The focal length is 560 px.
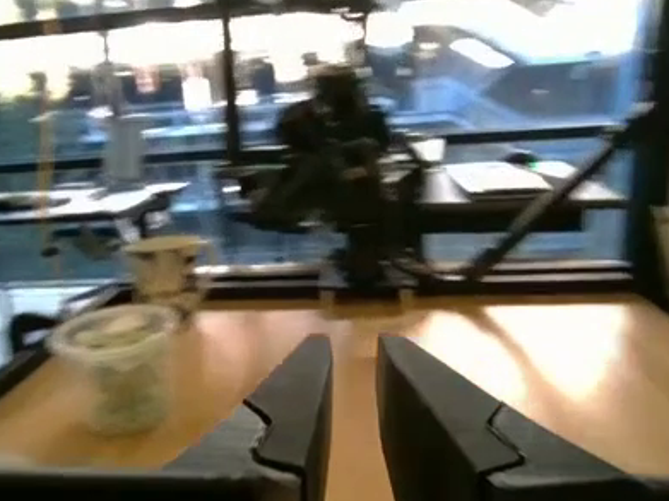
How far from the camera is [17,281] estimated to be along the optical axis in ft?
10.919

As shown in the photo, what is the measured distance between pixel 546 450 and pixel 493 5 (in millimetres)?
3398

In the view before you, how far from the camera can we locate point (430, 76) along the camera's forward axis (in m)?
3.151

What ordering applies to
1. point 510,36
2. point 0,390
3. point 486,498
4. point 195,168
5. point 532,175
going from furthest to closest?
point 195,168 > point 510,36 > point 532,175 > point 0,390 > point 486,498

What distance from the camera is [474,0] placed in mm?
3079

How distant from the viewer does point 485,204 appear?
1048mm

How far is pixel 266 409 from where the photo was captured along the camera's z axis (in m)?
0.072

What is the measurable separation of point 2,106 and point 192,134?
120.8 cm

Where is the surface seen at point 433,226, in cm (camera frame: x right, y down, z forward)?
(18.4, -4.4, 106.6)

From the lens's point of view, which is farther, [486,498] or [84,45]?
[84,45]

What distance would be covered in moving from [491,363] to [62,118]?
3.432 meters

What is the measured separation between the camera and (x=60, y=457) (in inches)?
16.61

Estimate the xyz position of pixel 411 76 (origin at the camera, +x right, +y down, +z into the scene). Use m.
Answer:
(0.418, -0.970, 3.154)

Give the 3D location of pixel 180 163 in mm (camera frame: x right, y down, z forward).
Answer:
(-943, -531, 3315)

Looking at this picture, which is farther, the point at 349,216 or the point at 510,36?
the point at 510,36

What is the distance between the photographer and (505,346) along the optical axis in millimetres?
605

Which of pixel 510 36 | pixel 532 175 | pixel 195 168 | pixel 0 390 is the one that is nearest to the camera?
pixel 0 390

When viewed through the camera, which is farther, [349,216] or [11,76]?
[11,76]

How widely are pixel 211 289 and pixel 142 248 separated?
0.156m

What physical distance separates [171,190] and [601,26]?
2401mm

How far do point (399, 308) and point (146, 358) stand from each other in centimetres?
37.3

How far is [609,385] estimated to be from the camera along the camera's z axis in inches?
20.16

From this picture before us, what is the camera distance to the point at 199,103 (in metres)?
3.311
